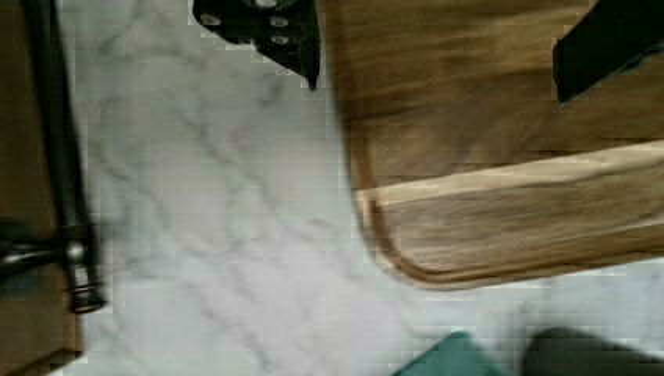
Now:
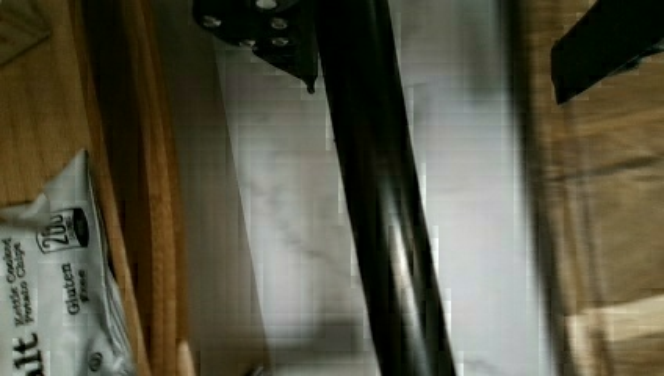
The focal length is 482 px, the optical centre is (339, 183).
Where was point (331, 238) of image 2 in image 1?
[234, 156]
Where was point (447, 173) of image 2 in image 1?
[297, 119]
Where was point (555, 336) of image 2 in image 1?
[356, 207]
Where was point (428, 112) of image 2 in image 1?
[286, 87]
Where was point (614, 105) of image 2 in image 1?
[380, 81]
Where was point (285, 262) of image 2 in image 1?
[209, 168]
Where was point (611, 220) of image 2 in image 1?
[379, 141]
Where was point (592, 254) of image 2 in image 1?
[368, 159]
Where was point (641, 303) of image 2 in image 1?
[395, 185]
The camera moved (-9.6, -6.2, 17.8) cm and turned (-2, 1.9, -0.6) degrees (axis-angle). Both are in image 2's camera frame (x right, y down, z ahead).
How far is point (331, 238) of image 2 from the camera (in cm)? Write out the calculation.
Match in image 1: (234, 156)
Lens distortion: small
Corrected for the turn = (234, 156) rotated by (2, -1.9, 0.6) degrees = (217, 138)
Disparity in x = 217 - 331 = -114 px
Pixels from centre = 217 - 339 = -122 px
Depth = (focal length × move right - pixels from centre × move ahead) / disparity = (482 × (-9.6) - (-122) × 17.8) / (-114) = (-4627.2 - (-2171.6)) / (-114) = -2455.6 / (-114) = 21.5 cm
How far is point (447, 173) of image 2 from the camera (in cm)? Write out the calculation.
Match in image 1: (297, 119)
Lens distortion: small
Corrected for the turn = (297, 119) rotated by (2, -1.9, 0.6) degrees = (281, 101)
Disparity in x = 281 - 447 = -166 px
Pixels from centre = 281 - 339 = -58 px
Depth = (focal length × move right - pixels from centre × move ahead) / disparity = (482 × (-9.6) - (-58) × 17.8) / (-166) = (-4627.2 - (-1032.4)) / (-166) = -3594.8 / (-166) = 21.7 cm
